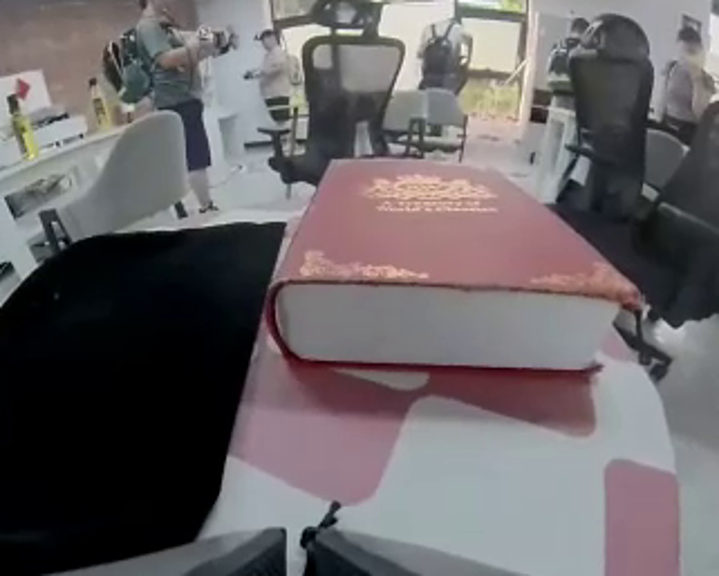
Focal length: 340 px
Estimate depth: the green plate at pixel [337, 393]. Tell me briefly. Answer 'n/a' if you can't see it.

n/a

Range to the book at pixel [440, 256]? Tell me briefly. Answer 'n/a' if you can't see it.

Maybe 168 mm.

Checking: how far is the surface at [372, 373] from my camera right now? Tell me briefly.

About 165 mm from the camera.

